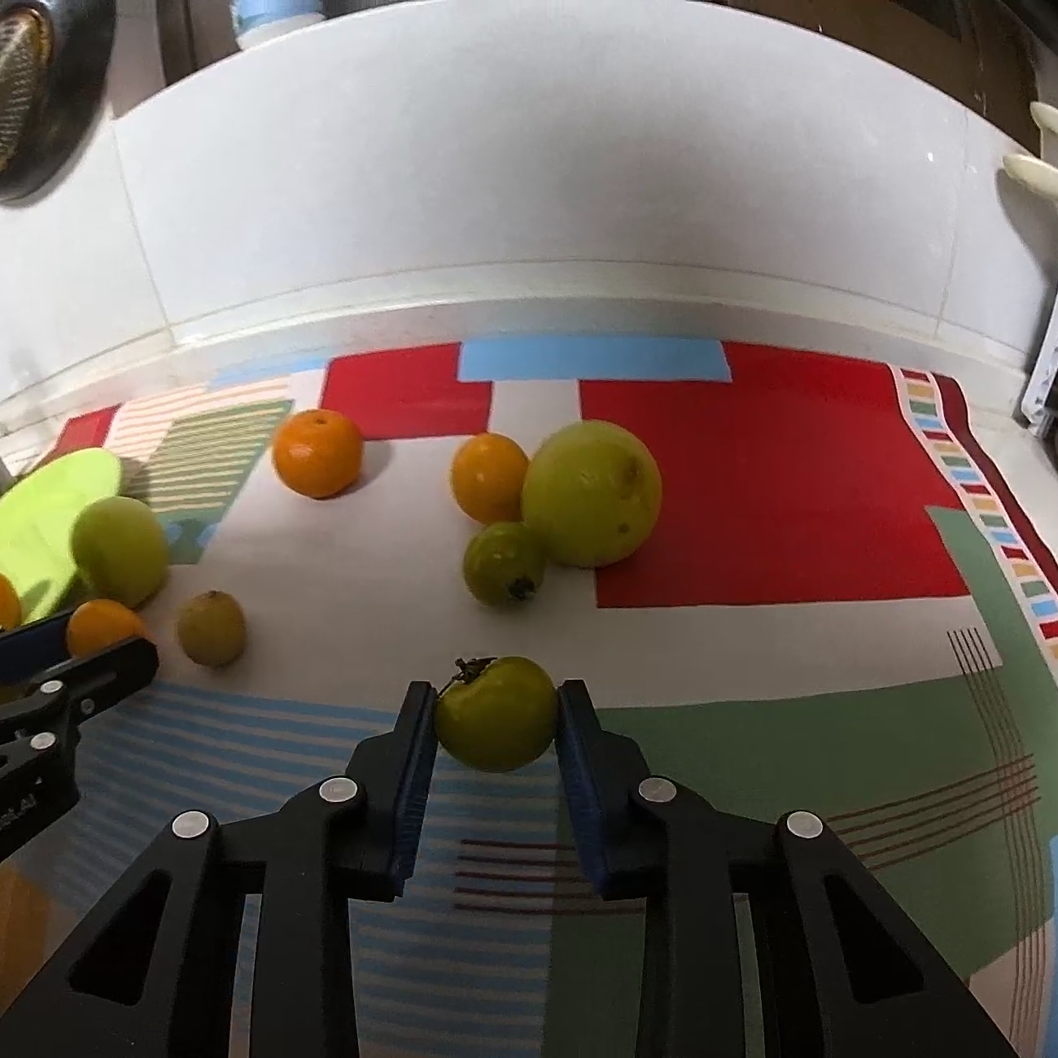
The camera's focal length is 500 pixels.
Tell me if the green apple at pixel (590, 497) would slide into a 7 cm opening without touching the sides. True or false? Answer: true
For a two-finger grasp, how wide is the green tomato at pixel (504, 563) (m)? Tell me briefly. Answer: The green tomato at pixel (504, 563) is roughly 0.026 m across.
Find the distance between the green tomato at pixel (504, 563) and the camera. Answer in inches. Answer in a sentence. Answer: The green tomato at pixel (504, 563) appears at a camera distance of 6.1 in.
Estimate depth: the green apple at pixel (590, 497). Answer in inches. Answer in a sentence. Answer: Measured from the camera, the green apple at pixel (590, 497) is 5.9 in away.
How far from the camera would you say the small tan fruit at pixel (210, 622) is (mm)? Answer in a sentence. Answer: The camera is separated from the small tan fruit at pixel (210, 622) by 150 mm.
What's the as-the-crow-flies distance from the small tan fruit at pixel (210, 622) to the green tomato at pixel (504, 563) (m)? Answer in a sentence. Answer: From the small tan fruit at pixel (210, 622) to the green tomato at pixel (504, 563) it is 0.102 m.
